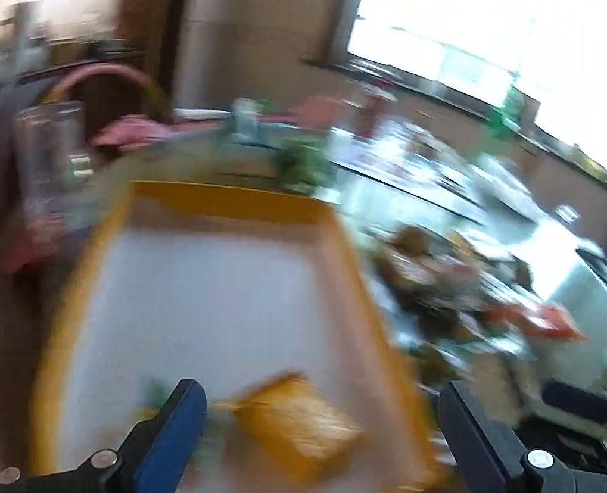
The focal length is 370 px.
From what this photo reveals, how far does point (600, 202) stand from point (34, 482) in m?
2.12

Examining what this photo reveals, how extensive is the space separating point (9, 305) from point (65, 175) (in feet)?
0.64

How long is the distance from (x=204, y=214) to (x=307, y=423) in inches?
10.29

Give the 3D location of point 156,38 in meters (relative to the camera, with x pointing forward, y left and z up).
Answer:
(1.496, 0.719, 1.032)

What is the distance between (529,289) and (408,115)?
1430 millimetres

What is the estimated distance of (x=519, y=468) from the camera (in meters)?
0.06

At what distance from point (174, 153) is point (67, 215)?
23.5 centimetres

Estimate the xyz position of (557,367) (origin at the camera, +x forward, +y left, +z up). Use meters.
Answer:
(0.378, -0.332, -0.150)

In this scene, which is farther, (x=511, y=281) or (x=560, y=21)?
(x=560, y=21)

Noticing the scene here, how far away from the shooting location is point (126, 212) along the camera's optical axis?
0.35m

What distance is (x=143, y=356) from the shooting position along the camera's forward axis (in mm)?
242

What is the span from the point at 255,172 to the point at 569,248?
2.420 feet

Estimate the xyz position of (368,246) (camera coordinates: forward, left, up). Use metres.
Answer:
(0.474, -0.084, 0.001)

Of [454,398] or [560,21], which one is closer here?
[454,398]

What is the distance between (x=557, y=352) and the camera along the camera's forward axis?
0.40 metres

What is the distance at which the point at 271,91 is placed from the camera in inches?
71.81

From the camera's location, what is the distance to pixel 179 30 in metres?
1.56

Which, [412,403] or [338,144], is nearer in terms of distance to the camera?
[412,403]

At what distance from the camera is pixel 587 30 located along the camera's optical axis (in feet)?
3.86

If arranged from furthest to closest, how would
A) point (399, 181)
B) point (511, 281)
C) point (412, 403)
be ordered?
point (399, 181), point (511, 281), point (412, 403)

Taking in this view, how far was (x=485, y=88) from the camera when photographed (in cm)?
158.0

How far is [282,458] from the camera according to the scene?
7.44 inches

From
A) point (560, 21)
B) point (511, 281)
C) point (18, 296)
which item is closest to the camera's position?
point (18, 296)
